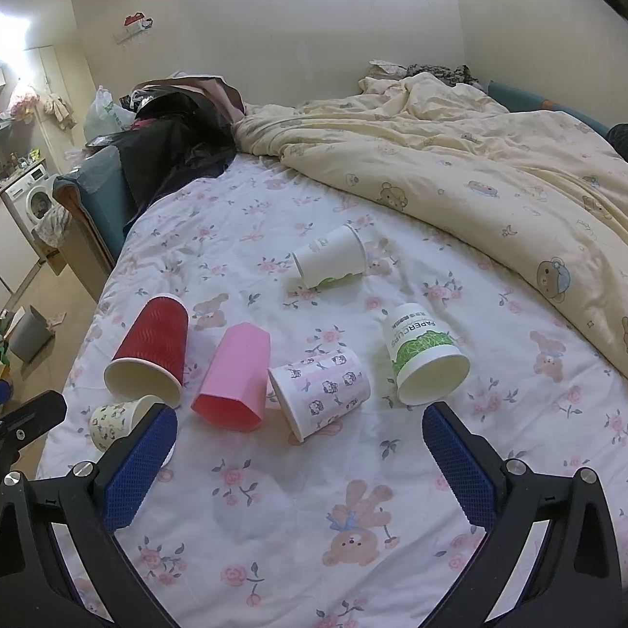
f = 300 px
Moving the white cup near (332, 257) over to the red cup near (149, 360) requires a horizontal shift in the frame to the left.
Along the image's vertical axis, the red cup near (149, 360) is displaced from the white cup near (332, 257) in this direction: down.
